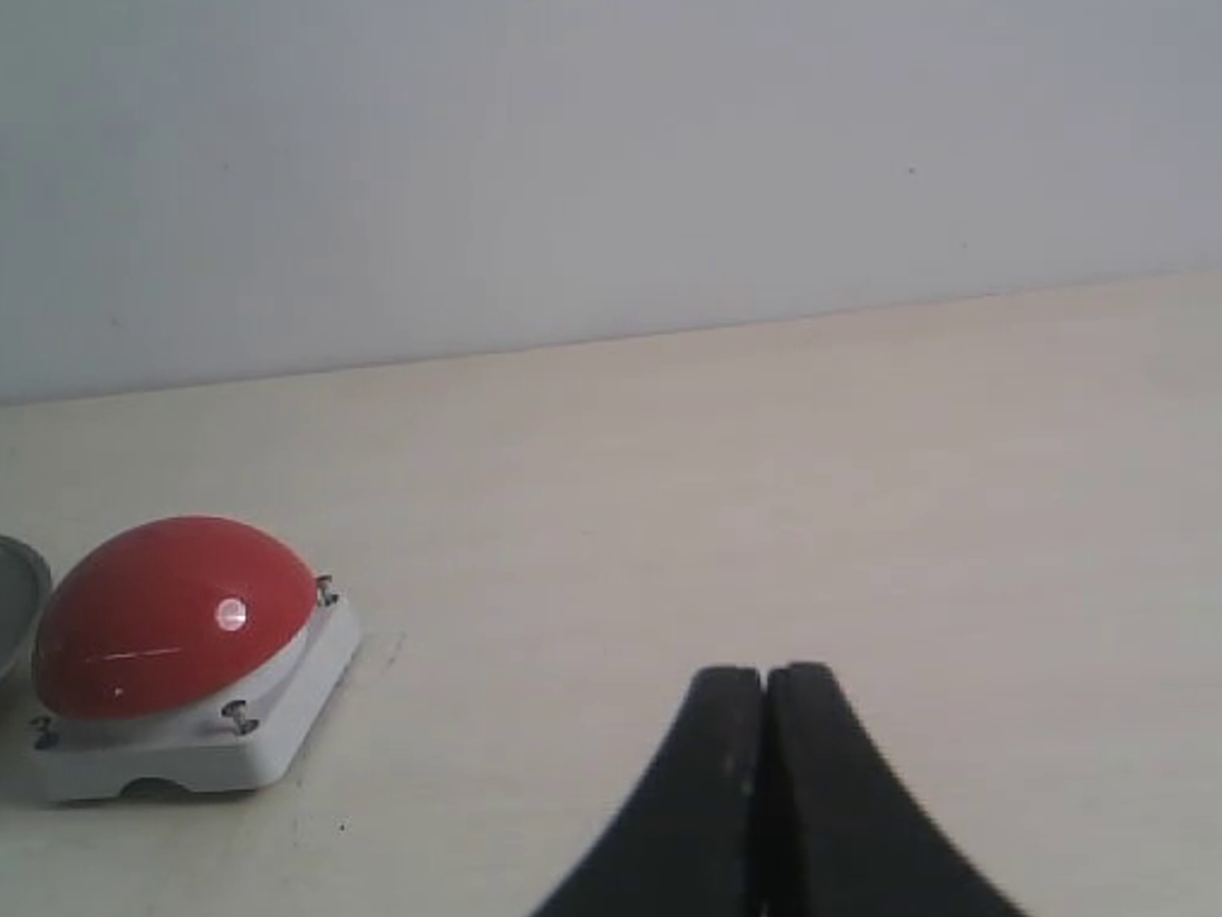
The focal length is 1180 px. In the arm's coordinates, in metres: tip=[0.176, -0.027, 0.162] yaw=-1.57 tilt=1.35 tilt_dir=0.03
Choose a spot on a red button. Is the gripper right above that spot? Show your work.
Red button: at (167, 614)
Where the gripper would land: below the picture
Offset right in the picture: about -0.205 m
Offset up in the picture: about 0.208 m
Picture right, in the arm's axes = (cos(yaw), sin(yaw)) = (cos(-1.57), sin(-1.57)) = (0.001, -1.000)
Picture up, in the arm's axes = (-sin(yaw), cos(yaw)) = (1.000, 0.001)
Move = offset right * picture right + offset up * picture up = -0.205 * (0.001, -1.000) + 0.208 * (1.000, 0.001) = (0.208, 0.205) m
New position = tip + move = (0.176, -0.027) + (0.208, 0.205) = (0.384, 0.178) m
Distance to move = sqrt(0.208^2 + 0.205^2) = 0.292 m
Lined up (within 0.02 m)? 0.292 >= 0.02, so no
